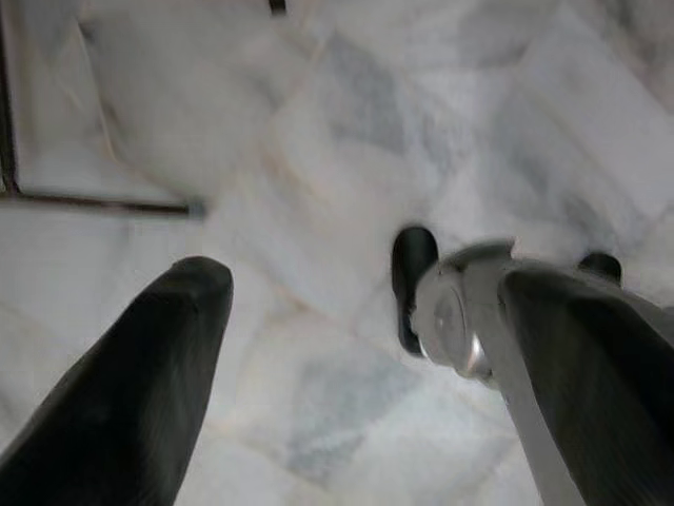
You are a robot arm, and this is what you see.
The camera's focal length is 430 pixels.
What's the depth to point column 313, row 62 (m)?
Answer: ~0.616 m.
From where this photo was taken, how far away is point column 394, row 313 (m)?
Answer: ~0.644 m.
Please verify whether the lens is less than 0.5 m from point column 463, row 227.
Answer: No.
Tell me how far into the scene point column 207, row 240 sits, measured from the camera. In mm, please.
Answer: ~644 mm.
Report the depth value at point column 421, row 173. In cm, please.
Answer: ~62.8 cm.
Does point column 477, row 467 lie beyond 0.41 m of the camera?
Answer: Yes.
